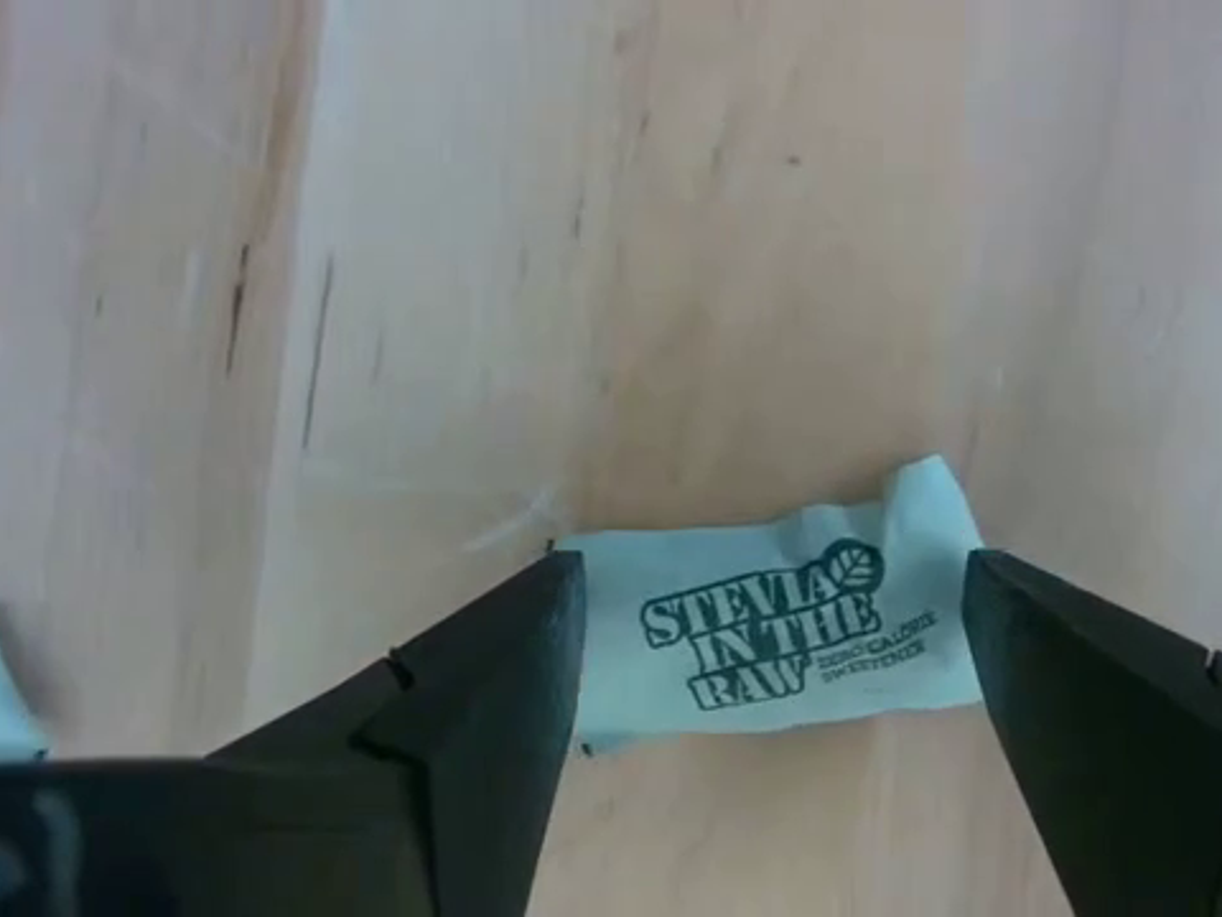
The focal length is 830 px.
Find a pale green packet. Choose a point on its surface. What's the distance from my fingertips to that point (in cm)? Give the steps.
Where the fingertips would meet: pixel (795, 595), depth ≈ 10.9 cm
Pale green packet: pixel (775, 625), depth ≈ 11.1 cm
Forward = object depth − fingertip depth = 11.1 − 10.9 = 0.2 cm
Right of the fingertips ≈ -0.2 cm
Down from the fingertips ≈ 0.4 cm
Distance = √(forward² + right² + down²) = √(0.2² + (-0.2)² + 0.4²) = 0.5 cm
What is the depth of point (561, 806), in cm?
11.9
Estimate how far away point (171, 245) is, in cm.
11.6
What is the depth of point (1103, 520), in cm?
11.5
